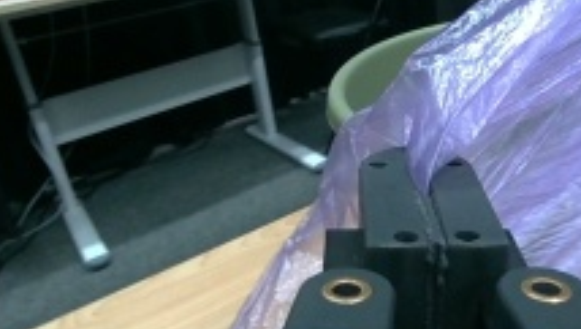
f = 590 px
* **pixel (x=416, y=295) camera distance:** 0.08 meters.
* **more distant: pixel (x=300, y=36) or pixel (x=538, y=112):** Pixel (x=300, y=36).
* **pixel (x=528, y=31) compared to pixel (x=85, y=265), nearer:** Pixel (x=528, y=31).
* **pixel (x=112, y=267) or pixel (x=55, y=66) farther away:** Pixel (x=55, y=66).
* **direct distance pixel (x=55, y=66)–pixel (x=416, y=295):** 2.05 meters.
